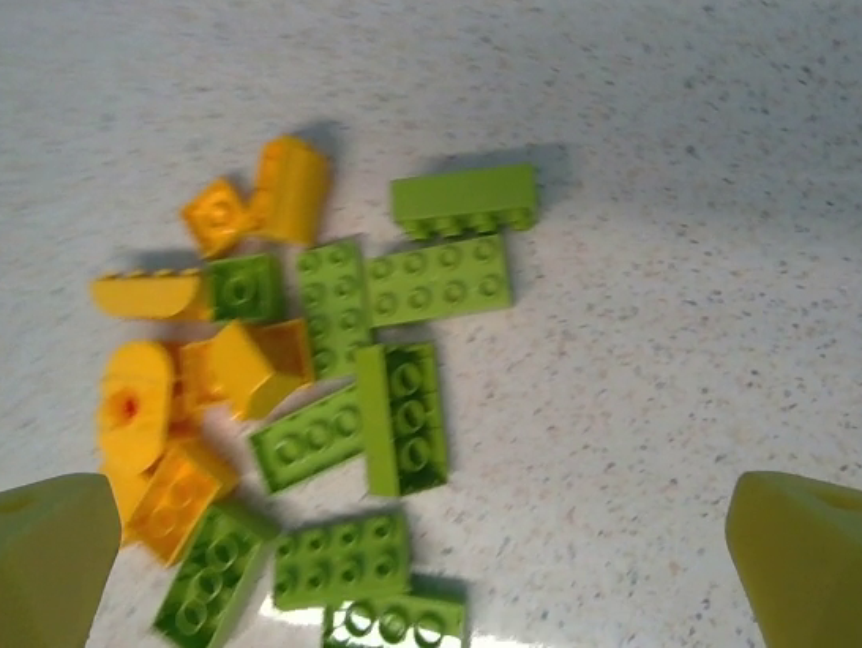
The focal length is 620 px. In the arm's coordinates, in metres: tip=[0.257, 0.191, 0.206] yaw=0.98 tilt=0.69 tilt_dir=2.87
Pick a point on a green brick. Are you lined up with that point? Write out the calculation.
Green brick: at (480, 201)
Spot straight below the gripper: (527, 430)
Error right in the image ≈ -0.012 m
Error up in the image ≈ 0.097 m
Image right, in the arm's axes = (cos(yaw), sin(yaw)) = (cos(0.98), sin(0.98)) = (0.557, 0.830)
Image up, in the arm's axes = (-sin(yaw), cos(yaw)) = (-0.830, 0.557)
Move = error right × image right + error up × image up = -0.012 × (0.557, 0.830) + 0.097 × (-0.830, 0.557) = (-0.087, 0.044) m
New position = tip + move = (0.257, 0.191) + (-0.087, 0.044) = (0.170, 0.235) m
Distance to move = √((-0.087)² + 0.044²) = 0.097 m
Lined up (within 0.02 m)? 0.097 ≥ 0.02, so no
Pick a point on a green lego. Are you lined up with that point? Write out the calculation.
Green lego: at (457, 277)
Spot straight below the gripper: (527, 430)
Error right in the image ≈ -0.026 m
Error up in the image ≈ 0.067 m
Image right, in the arm's axes = (cos(yaw), sin(yaw)) = (cos(0.98), sin(0.98)) = (0.557, 0.830)
Image up, in the arm's axes = (-sin(yaw), cos(yaw)) = (-0.830, 0.557)
Move = error right × image right + error up × image up = -0.026 × (0.557, 0.830) + 0.067 × (-0.830, 0.557) = (-0.070, 0.016) m
New position = tip + move = (0.257, 0.191) + (-0.070, 0.016) = (0.187, 0.207) m
Distance to move = √((-0.070)² + 0.016²) = 0.072 m
Lined up (within 0.02 m)? 0.072 ≥ 0.02, so no
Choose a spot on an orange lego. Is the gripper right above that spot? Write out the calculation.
Orange lego: at (217, 217)
Spot straight below the gripper: (527, 430)
Error right in the image ≈ -0.155 m
Error up in the image ≈ 0.108 m
Image right, in the arm's axes = (cos(yaw), sin(yaw)) = (cos(0.98), sin(0.98)) = (0.557, 0.830)
Image up, in the arm's axes = (-sin(yaw), cos(yaw)) = (-0.830, 0.557)
Move = error right × image right + error up × image up = -0.155 × (0.557, 0.830) + 0.108 × (-0.830, 0.557) = (-0.176, -0.068) m
New position = tip + move = (0.257, 0.191) + (-0.176, -0.068) = (0.081, 0.123) m
Distance to move = √((-0.176)² + (-0.068)²) = 0.189 m
Lined up (within 0.02 m)? 0.189 ≥ 0.02, so no
